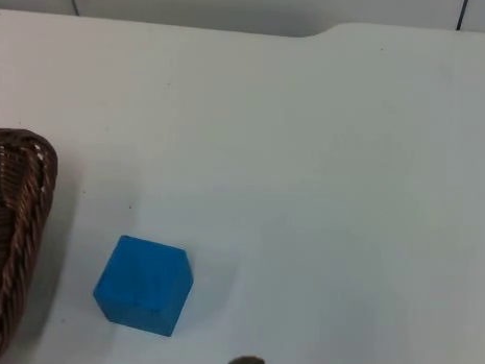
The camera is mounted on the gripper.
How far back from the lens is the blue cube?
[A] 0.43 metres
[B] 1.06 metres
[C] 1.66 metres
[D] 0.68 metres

A

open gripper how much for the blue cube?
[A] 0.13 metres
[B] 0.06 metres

B

